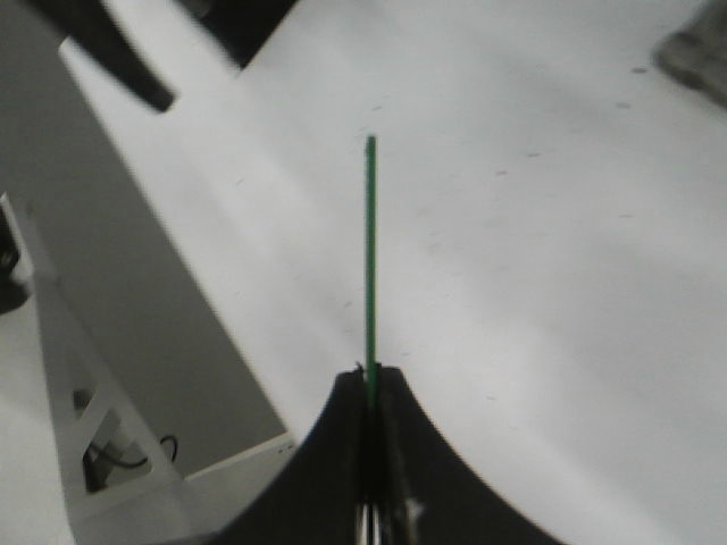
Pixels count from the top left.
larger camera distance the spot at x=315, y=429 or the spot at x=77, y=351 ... The spot at x=77, y=351
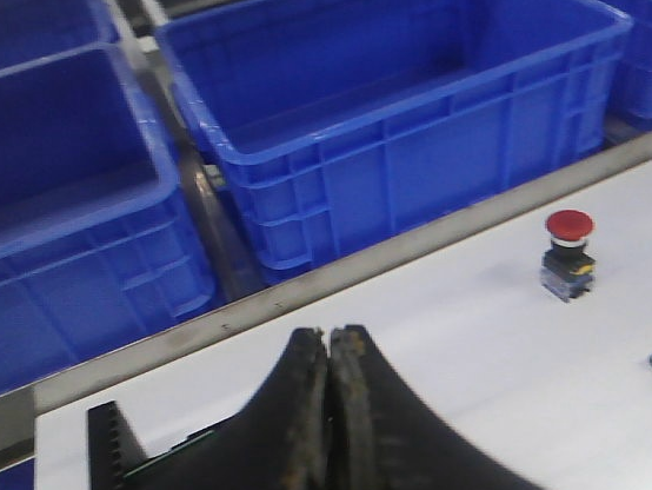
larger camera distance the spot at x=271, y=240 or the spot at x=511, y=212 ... The spot at x=511, y=212
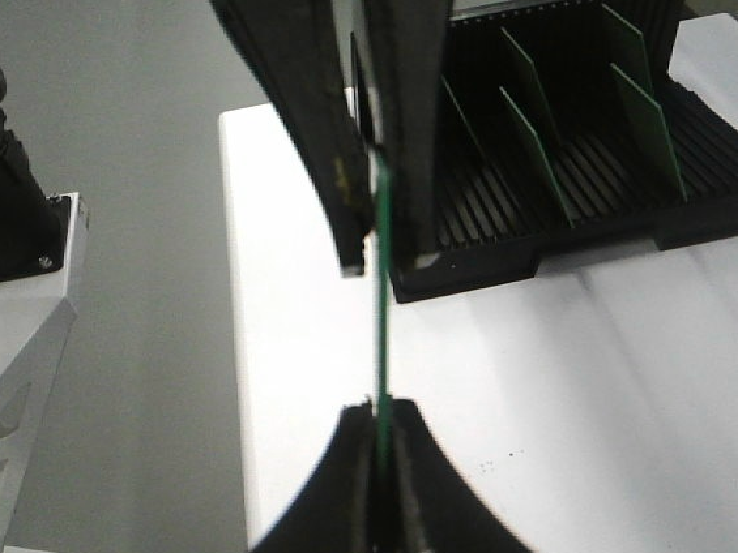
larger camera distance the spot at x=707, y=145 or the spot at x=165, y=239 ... The spot at x=165, y=239
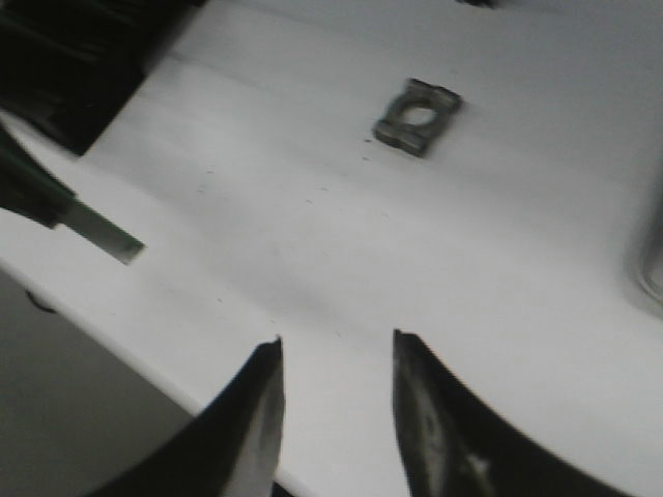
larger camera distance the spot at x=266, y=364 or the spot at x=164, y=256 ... The spot at x=164, y=256
